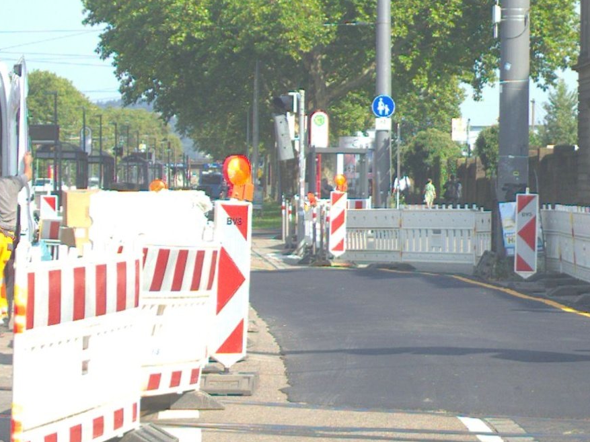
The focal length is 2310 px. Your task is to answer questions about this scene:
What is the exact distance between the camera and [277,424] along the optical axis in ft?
43.8

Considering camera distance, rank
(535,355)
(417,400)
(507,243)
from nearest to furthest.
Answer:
(417,400), (535,355), (507,243)

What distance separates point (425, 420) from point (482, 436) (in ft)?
2.66

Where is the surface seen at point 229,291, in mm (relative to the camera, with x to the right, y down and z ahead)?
(-427, 458, 15005)

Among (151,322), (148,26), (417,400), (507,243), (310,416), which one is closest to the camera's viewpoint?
(151,322)

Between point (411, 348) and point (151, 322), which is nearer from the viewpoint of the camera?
point (151, 322)

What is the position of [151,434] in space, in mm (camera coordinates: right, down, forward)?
(-743, 1104, 12048)

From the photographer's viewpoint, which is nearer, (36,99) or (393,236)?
(36,99)

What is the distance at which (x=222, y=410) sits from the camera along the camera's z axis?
14075 millimetres

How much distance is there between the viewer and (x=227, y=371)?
51.2ft

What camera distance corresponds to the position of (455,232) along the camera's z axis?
38.8 metres

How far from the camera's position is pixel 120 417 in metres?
11.5

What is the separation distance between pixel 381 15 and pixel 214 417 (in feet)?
206

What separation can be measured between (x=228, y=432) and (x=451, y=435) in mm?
1240

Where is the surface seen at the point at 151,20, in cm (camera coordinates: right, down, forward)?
(-493, -686, 7949)

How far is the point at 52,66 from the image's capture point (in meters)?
22.8

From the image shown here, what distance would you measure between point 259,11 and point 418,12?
18.4 feet

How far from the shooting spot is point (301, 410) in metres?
14.0

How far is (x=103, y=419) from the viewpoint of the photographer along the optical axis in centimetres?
1114

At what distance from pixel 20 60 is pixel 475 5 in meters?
56.3

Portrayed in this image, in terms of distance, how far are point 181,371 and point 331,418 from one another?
92 centimetres

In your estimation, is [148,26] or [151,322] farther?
[148,26]

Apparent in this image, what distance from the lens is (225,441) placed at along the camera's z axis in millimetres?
12450
